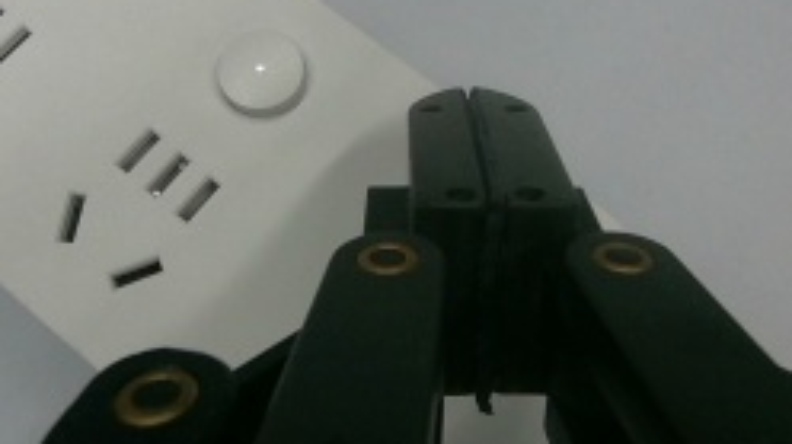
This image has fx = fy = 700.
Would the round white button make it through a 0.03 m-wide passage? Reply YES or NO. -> YES.
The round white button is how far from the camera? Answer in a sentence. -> The photo places the round white button at a depth of 0.114 m.
